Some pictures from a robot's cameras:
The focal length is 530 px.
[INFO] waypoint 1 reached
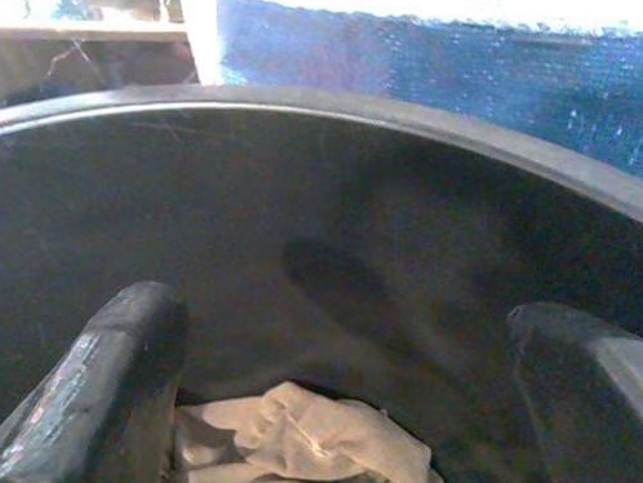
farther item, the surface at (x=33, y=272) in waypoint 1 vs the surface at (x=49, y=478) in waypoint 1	The surface at (x=33, y=272) in waypoint 1.
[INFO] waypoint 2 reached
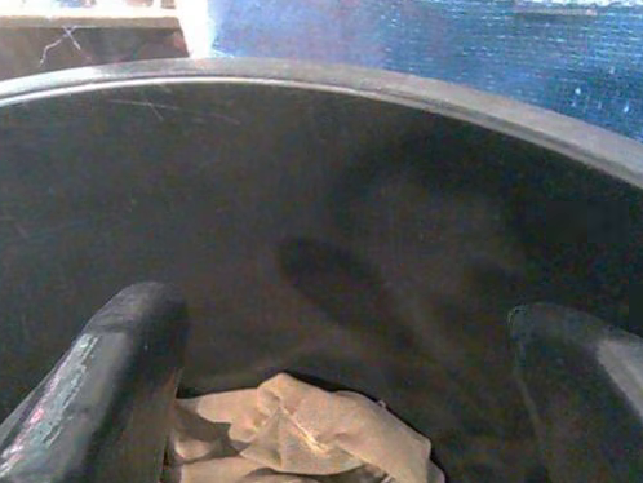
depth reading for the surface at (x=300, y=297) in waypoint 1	20.0 centimetres.
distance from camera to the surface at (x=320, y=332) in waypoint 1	21.2 centimetres.
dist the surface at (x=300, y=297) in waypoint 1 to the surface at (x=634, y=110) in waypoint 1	16.2 centimetres.
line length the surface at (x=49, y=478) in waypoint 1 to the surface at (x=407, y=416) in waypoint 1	18.7 centimetres.
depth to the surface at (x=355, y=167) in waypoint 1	14.8 centimetres.
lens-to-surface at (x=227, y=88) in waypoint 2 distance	14.3 centimetres.
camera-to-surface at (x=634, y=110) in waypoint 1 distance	22.8 centimetres.
